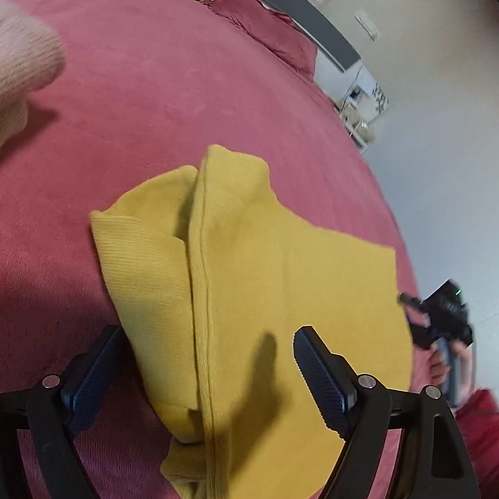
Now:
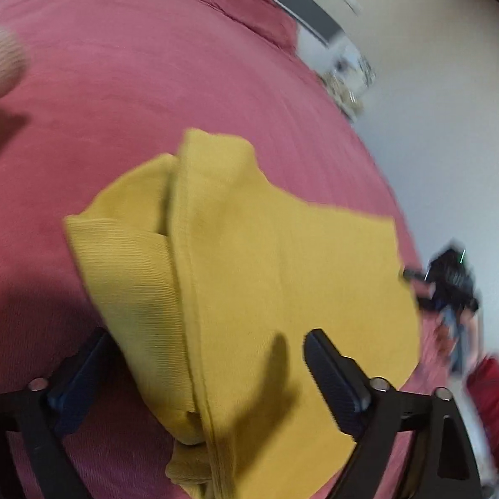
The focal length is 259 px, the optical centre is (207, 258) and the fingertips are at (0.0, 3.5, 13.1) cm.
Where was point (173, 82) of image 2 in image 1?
[194, 96]
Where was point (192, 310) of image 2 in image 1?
[204, 311]
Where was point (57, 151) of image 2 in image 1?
[83, 150]
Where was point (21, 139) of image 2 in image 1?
[49, 133]
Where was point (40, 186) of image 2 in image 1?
[65, 181]
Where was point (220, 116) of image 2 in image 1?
[236, 133]
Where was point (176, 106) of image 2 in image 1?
[195, 119]
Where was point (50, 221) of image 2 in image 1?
[72, 215]
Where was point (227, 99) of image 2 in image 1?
[244, 118]
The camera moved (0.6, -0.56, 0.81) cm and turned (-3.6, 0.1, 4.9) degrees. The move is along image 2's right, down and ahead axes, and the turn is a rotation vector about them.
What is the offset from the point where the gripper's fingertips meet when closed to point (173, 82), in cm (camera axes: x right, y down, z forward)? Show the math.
In image 1: (194, 96)
Lens distortion: too large to triangulate
Estimated depth ≈ 22.8 cm
Right of the camera ≈ -3.7 cm
Down from the camera ≈ -18.7 cm
Offset = (right, down, depth) - fingertips = (-3.7, -18.7, 22.8) - (0.0, 3.5, 13.1) = (-3.7, -22.2, 9.7) cm
Between the fingers? no
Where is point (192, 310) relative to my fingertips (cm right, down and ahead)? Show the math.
In image 1: (204, 311)
Lens distortion: small
Corrected for the turn = (204, 311) rotated by (3.6, -0.1, -4.9) degrees = (207, 294)
Parallax in y = 294 - 310 = -16 px
Pixels from centre = 294 - 258 = 36 px
Depth = (focal length × move down - pixels from centre × move ahead) / parallax = (259 × (-0.56) - 36 × 0.81) / (-16) = (-145.04 - 29.16) / (-16) = -174.2 / (-16) = 10.9 cm
Right of the camera = (x - centre x) × depth / focal length = (192 - 207) × 10.9 / 259 = -0.6 cm
Down from the camera = (y - centre y) × depth / focal length = (310 - 258) × 10.9 / 259 = 2.2 cm
Offset = (right, down, depth) - fingertips = (-0.6, 2.2, 10.9) - (0.0, 3.5, 13.1) = (-0.6, -1.3, -2.2) cm
Between the fingers? maybe
